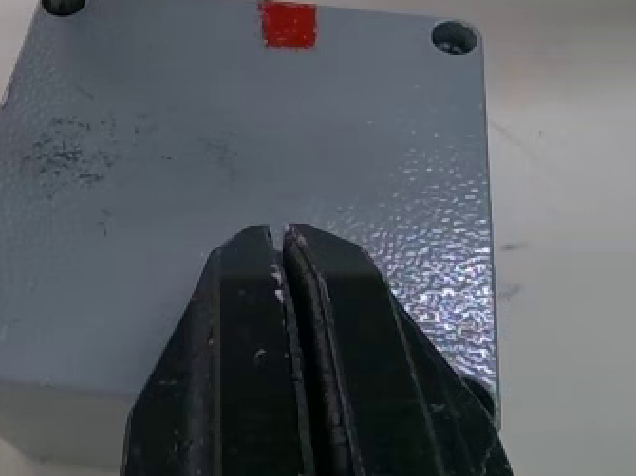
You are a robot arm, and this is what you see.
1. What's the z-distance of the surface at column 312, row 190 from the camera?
11 centimeters
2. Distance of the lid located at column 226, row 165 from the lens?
11 centimeters
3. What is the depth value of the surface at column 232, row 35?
12 centimeters
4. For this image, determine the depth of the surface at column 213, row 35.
12 centimeters
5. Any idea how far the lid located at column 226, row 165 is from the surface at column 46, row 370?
4 centimeters
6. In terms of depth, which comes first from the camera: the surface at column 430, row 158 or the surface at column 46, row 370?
The surface at column 46, row 370
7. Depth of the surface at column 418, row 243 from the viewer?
11 centimeters
